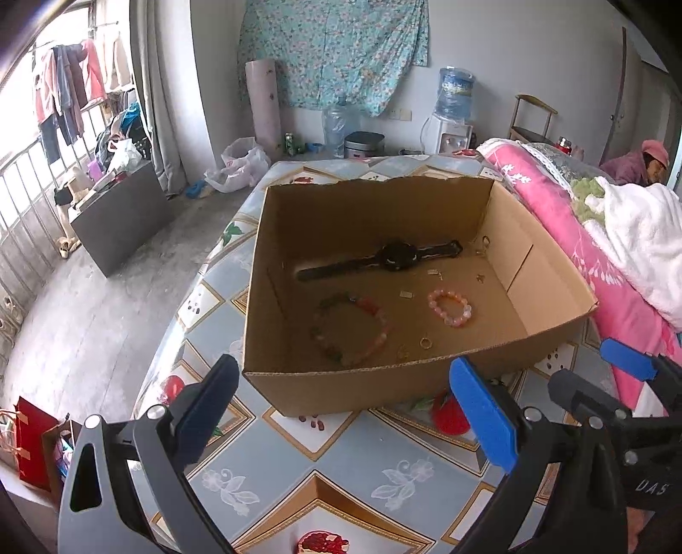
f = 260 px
Please determine how far apart the spot at pixel (262,498) and the table located at (341,464) are. Measure in m. Format: JSON
Answer:
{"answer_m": 0.079}
Does the table located at (341,464) sit beyond the 0.42 m mark from the camera? Format: JSON
Answer:
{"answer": false}
What distance separates the black watch located at (394,256) from the camera (m)? Format: JSON
Answer:
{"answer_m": 0.330}
Who's closer to the camera, the spot at pixel (122,278) or the spot at pixel (262,498)? Format: JSON
Answer:
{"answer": "spot at pixel (262,498)"}
Say the depth of the spot at pixel (412,471). Measure in m. Format: JSON
Answer:
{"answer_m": 0.181}
distance the black watch located at (394,256) and the spot at pixel (354,428)
Measure in m. Format: JSON
Answer:
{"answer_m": 0.212}
how far away is the spot at pixel (354,428) from the camera in this shot
Measure in m. Format: JSON
Answer:
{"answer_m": 0.212}
